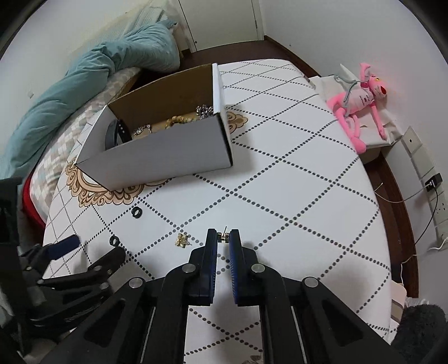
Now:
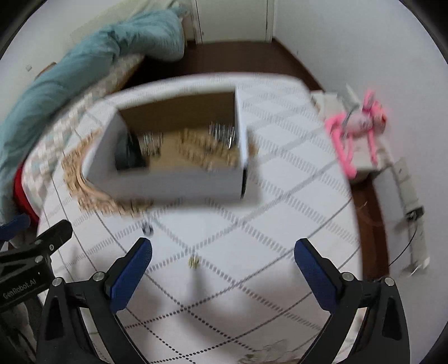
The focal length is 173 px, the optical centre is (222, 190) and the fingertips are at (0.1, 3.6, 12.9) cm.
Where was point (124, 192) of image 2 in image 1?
[113, 177]
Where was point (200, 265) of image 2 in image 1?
[189, 242]
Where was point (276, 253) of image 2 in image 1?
[279, 222]
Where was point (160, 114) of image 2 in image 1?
[147, 103]
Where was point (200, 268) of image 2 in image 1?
[189, 246]
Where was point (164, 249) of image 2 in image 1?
[152, 229]
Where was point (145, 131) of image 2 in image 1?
[138, 127]
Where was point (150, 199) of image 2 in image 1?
[139, 181]
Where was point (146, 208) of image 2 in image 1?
[137, 194]
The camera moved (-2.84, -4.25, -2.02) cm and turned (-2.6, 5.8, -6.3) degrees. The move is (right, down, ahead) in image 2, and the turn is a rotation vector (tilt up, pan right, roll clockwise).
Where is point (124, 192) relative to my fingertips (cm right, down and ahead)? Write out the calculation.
In image 1: (113, 177)
Lens distortion: too large to triangulate
Depth by eye ≈ 18.6 cm
Right of the camera ≈ -12.0 cm
Down from the camera ≈ 0.3 cm
From the fingertips = (right, down, depth) − fingertips = (-12.0, 0.3, 18.6) − (0.1, 3.6, 12.9) = (-12.1, -3.3, 5.7) cm
Between the fingers? no
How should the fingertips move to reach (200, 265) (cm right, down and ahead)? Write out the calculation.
In image 1: (189, 242)
Lens distortion: small
With the camera's turn undone = (189, 242) rotated by (2.6, -5.8, 6.3) degrees = (166, 230)
Parallax in y = 230 − 265 = -35 px
Pixels from centre = 230 − 190 = 40 px
Depth = (focal length × move down − pixels from centre × move ahead) ÷ parallax = (173 × (-4.25) − 40 × (-2.02)) ÷ (-35) = (-735.25 − (-80.8)) ÷ (-35) = -654.45 ÷ (-35) = 18.7 cm
Right of the camera ≈ -2.6 cm
Down from the camera ≈ 8.7 cm
From the fingertips = (right, down, depth) − fingertips = (-2.6, 8.7, 18.7) − (0.1, 3.6, 12.9) = (-2.7, 5.1, 5.8) cm
Between the fingers? no
